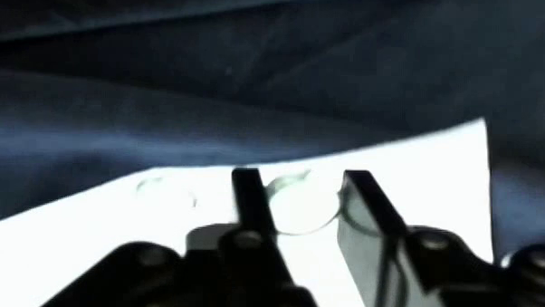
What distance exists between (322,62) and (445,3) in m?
0.042

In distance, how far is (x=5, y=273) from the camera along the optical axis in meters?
0.211

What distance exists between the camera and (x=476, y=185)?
0.716 ft

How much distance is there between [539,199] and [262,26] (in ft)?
0.351

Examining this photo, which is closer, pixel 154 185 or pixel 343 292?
pixel 154 185

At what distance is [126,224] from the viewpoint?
0.215 m

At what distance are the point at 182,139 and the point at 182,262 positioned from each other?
77 mm

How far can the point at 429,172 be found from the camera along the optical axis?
21.1 cm

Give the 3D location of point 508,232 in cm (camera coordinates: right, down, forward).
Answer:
(7.9, 2.7, 24.1)

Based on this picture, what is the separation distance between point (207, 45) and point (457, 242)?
101 millimetres

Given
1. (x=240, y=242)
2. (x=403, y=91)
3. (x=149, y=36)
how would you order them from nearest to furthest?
1. (x=240, y=242)
2. (x=149, y=36)
3. (x=403, y=91)

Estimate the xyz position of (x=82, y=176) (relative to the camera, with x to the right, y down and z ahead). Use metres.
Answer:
(-0.062, 0.007, 0.211)

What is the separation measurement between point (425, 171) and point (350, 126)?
27 millimetres

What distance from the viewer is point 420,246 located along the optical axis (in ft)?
0.431

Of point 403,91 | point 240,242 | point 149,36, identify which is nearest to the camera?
point 240,242

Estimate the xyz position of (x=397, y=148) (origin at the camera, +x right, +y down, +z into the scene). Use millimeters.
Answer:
(36, -1, 203)

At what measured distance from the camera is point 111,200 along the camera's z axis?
0.695ft

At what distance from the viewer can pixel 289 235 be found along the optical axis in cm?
21.7

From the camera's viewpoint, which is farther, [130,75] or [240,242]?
[130,75]

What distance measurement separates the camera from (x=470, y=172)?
21.3 cm

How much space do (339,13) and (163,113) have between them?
2.52 inches

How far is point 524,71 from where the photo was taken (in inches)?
9.03

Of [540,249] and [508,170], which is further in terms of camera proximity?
[508,170]
